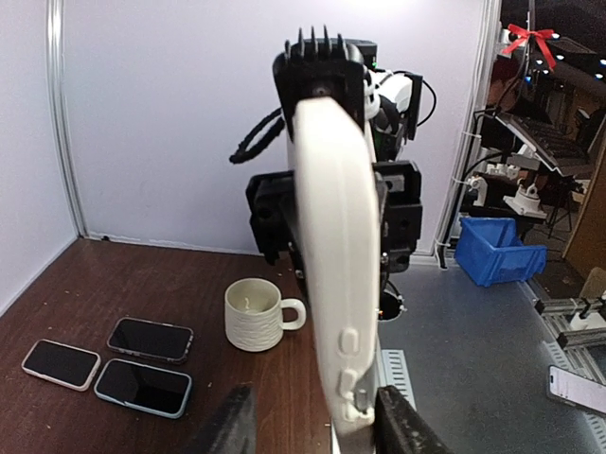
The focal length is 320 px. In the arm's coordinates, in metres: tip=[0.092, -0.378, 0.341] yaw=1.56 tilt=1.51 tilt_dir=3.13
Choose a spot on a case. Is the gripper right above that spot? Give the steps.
Case: pixel (337, 265)
Spot straight below the gripper: (314, 401)
Gap right in the picture ≈ 0.002 m
Gap up in the picture ≈ -0.003 m
Picture right, in the arm's axes = (cos(yaw), sin(yaw)) = (cos(1.56), sin(1.56)) = (0.011, 1.000)
Picture up, in the arm's axes = (-sin(yaw), cos(yaw)) = (-1.000, 0.011)
Move = gap right × picture right + gap up × picture up = 0.002 × (0.011, 1.000) + (-0.003) × (-1.000, 0.011) = (0.003, 0.002) m
Goal = tip + move = (0.092, -0.378) + (0.003, 0.002) = (0.095, -0.376) m
Length of the move = √(0.003² + 0.002²) = 0.004 m
Lined up (within 0.02 m)? 0.004 < 0.02, so yes
